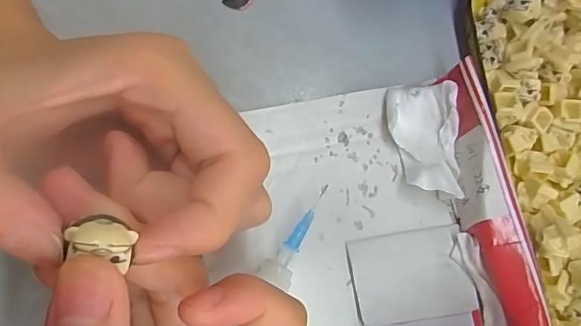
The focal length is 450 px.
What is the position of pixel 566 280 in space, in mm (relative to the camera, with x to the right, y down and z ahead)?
(117, 50, 192)

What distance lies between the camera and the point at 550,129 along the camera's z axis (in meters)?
0.209

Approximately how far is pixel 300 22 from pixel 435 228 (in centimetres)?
12.2

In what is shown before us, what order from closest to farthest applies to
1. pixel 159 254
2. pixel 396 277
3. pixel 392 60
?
pixel 159 254
pixel 396 277
pixel 392 60

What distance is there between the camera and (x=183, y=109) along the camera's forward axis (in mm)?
122

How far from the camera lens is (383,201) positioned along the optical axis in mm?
210

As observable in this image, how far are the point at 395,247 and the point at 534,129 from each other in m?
0.083

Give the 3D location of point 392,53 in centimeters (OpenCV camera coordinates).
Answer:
(5.1, -5.5, 22.9)

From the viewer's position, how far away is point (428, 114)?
214mm

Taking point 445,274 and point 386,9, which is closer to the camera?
point 445,274

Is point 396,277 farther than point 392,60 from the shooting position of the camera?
No

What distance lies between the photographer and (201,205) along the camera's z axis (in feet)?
0.374

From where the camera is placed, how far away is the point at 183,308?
12.0 centimetres

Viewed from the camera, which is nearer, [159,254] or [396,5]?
[159,254]

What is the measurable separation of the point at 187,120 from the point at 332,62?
122mm

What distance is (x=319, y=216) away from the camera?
0.675 ft

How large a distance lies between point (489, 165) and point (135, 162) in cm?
14.0

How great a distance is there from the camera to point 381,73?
0.225 m

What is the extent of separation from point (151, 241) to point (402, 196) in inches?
5.18

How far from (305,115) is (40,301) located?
0.146 m

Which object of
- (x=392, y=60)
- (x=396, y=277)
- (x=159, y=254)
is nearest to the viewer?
(x=159, y=254)

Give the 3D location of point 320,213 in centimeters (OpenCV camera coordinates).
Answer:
(1.4, 2.3, 20.6)

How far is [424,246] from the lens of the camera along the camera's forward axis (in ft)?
0.663
